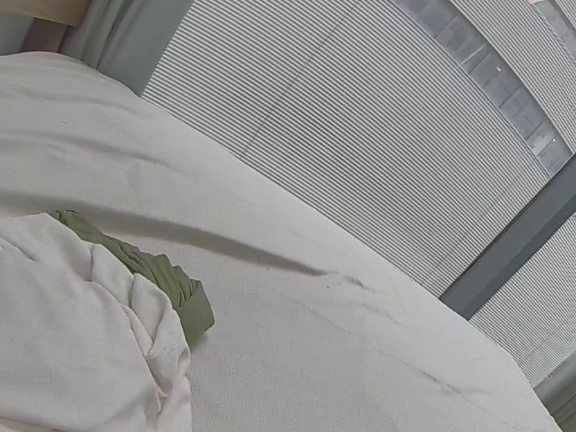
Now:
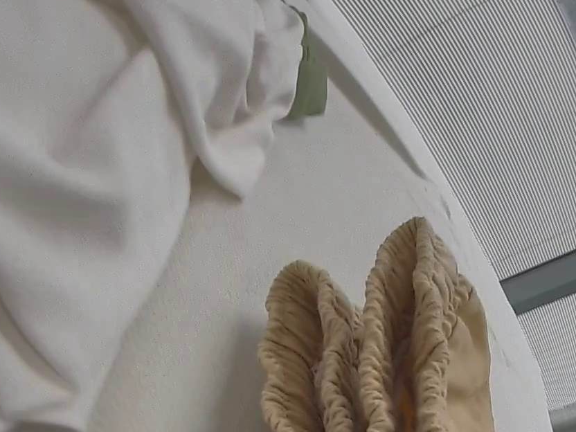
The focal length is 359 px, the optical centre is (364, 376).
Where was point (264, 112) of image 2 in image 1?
[176, 380]
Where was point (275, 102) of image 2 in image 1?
[179, 365]
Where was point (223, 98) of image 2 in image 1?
[151, 409]
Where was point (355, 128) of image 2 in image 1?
[246, 286]
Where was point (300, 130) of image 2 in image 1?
[205, 345]
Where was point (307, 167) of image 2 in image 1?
[219, 376]
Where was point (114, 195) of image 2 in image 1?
out of view
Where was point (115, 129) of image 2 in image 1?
out of view
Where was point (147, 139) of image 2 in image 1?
out of view
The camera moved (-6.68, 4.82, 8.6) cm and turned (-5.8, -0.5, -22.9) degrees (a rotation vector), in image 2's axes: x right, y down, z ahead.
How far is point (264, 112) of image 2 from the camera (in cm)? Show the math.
Match in image 1: (176, 380)
Lens distortion: too large to triangulate
Estimated depth ~ 13.1 cm
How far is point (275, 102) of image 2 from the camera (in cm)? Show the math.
Match in image 1: (179, 365)
Lens distortion: too large to triangulate
Estimated depth ~ 13.5 cm
